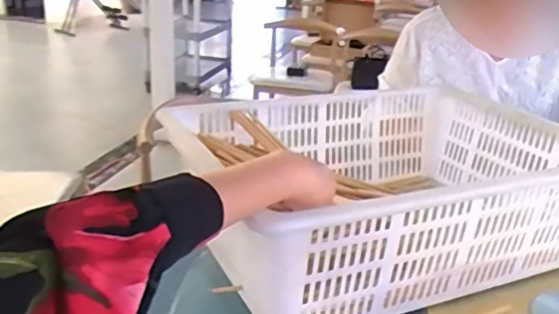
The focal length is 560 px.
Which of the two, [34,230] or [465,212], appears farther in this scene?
[465,212]

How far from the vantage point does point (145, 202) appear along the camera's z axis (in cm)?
38.9

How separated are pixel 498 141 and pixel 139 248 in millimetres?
651

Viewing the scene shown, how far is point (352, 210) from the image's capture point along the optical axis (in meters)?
0.504

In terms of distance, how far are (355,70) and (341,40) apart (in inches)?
9.23

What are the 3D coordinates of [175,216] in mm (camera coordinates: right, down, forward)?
(-72, 42, 394)

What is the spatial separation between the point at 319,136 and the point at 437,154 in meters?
0.213

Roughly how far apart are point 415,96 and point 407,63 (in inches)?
12.69

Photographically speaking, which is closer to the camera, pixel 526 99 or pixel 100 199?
pixel 100 199

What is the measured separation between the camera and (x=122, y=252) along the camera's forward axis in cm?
36.2

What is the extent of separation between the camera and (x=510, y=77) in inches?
44.80

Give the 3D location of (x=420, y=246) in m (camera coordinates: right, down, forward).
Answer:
(0.147, 0.093, 0.576)

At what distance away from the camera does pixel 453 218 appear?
57.4cm

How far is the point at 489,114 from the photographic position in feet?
2.812

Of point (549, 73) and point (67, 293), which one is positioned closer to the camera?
point (67, 293)

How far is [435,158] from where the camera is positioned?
3.029 feet

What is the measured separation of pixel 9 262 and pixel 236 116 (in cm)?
49.5

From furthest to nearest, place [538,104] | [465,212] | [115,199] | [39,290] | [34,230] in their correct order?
[538,104] > [465,212] > [115,199] > [34,230] > [39,290]

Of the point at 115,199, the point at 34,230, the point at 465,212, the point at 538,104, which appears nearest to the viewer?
the point at 34,230

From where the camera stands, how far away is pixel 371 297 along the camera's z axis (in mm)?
586

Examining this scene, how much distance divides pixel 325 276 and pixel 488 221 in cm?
19.9

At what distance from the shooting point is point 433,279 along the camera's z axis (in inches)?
24.17

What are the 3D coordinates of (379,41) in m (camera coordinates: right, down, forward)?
(0.457, -0.529, 2.554)
